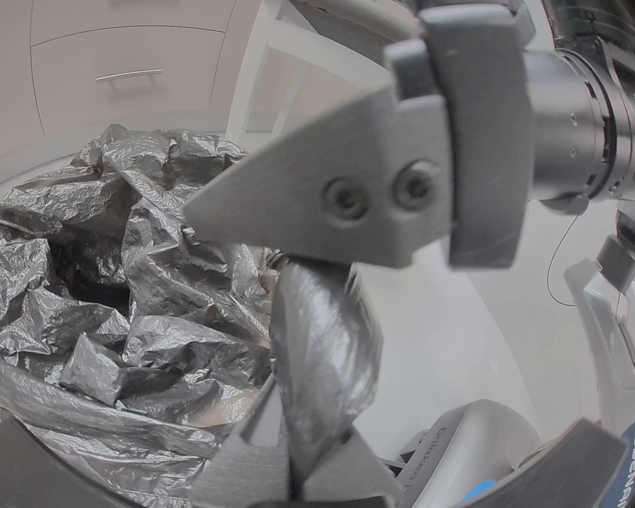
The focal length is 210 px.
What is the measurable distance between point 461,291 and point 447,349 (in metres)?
0.340

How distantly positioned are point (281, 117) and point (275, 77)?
0.135 metres

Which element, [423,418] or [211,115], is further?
[211,115]

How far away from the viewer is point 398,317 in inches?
20.90

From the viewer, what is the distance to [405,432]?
0.349 metres

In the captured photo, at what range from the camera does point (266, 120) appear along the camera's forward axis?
0.712m

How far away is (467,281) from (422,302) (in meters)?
0.459

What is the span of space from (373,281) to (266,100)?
0.667 metres

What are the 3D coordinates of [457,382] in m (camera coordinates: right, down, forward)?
(0.425, 0.373, 0.497)

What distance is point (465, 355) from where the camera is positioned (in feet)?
1.900

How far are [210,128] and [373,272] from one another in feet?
2.274

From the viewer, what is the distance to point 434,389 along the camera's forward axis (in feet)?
1.470

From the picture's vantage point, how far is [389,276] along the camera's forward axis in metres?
0.603

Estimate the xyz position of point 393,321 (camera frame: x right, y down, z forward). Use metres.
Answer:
(0.201, 0.173, 0.515)

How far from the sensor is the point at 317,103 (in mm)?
727

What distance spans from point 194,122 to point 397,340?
2.817 ft

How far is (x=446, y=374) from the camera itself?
0.493m

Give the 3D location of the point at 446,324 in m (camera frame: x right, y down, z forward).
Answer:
(0.432, 0.228, 0.618)

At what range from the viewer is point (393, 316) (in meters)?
0.523
